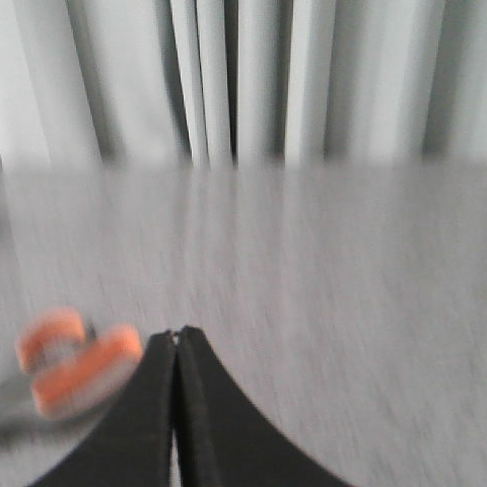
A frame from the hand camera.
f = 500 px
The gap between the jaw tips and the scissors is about 14.9 centimetres.
